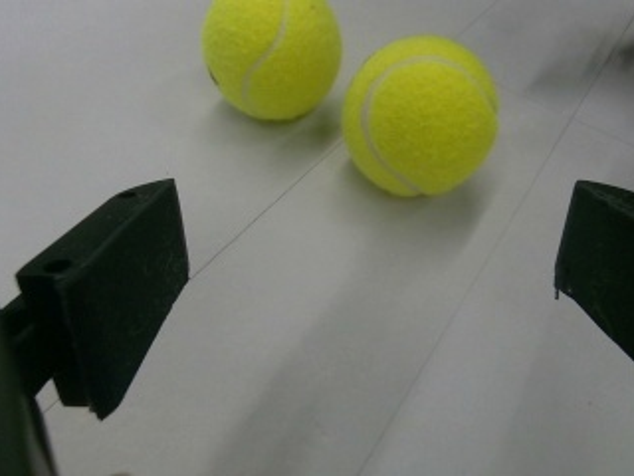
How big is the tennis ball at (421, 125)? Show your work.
Real size ≈ 6.2 cm
Endpoints: (421, 36), (421, 195)
Size in pixels = 195 - 36 = 159 px
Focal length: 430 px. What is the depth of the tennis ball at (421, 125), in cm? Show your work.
Distance from the camera = focal length × real size / size in pixels = 430 × 6.2 / 159 = 16.8 cm
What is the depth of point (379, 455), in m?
0.137
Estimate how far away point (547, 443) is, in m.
0.144
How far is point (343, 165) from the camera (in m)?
0.213
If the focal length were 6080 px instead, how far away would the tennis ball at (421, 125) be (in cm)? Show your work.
Distance from the camera = focal length × real size / size in pixels = 6080 × 6.2 / 159 = 237.1 cm
